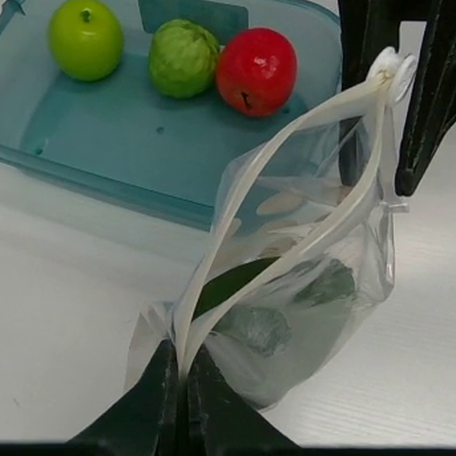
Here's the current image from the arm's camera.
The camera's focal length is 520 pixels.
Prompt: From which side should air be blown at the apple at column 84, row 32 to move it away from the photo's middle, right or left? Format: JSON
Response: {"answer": "right"}

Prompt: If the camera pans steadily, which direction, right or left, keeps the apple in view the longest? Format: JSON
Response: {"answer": "left"}

